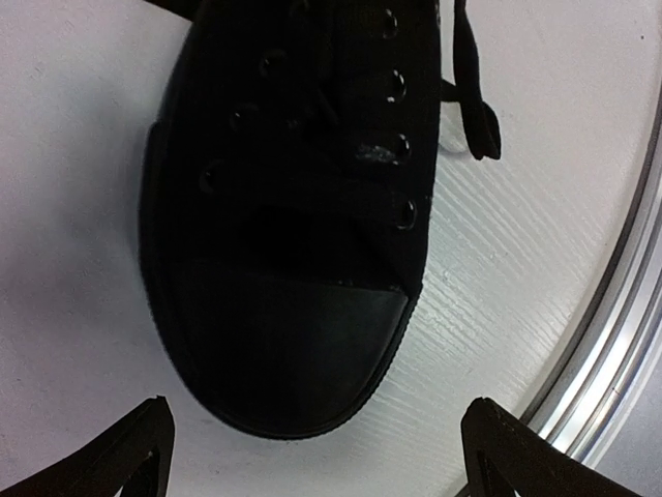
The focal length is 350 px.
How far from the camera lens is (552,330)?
152 mm

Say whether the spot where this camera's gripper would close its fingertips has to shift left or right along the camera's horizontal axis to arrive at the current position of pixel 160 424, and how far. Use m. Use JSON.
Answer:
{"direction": "left", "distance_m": 0.048}

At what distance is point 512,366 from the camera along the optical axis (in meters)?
0.148

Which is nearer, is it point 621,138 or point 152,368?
point 152,368

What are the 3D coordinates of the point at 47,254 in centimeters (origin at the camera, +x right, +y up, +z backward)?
(-10.7, -0.5, -10.9)

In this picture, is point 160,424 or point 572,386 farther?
point 572,386

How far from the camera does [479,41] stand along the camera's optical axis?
0.445 feet

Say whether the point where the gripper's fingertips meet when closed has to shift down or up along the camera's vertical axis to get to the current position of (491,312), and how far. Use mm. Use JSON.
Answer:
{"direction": "up", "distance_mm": 20}

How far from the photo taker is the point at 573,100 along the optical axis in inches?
5.83

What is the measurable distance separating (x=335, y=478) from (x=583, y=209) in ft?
0.601

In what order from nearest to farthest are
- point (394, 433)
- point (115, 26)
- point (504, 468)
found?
point (504, 468)
point (115, 26)
point (394, 433)

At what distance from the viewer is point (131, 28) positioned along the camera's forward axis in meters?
0.109

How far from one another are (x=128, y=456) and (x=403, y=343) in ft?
0.351

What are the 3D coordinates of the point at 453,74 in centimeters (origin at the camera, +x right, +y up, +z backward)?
(5.7, 7.3, -13.3)

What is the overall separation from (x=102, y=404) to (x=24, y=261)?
6.7cm

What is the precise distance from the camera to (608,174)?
15.6 cm

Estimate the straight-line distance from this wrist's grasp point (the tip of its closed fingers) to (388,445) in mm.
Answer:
66

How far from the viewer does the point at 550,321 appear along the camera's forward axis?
0.151m

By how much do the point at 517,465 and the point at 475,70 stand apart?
0.480 feet

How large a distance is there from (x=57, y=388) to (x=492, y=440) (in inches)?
6.36

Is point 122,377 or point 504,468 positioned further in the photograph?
point 122,377

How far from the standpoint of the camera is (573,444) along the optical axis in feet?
0.490

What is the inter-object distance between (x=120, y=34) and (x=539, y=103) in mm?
193

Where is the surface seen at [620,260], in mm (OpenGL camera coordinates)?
(175, -11, -156)

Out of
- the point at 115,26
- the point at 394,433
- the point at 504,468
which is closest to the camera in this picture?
the point at 504,468

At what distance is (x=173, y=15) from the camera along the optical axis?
0.367ft

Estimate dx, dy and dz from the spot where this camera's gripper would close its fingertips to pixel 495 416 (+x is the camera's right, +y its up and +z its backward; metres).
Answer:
(0.046, 0.005, 0.015)
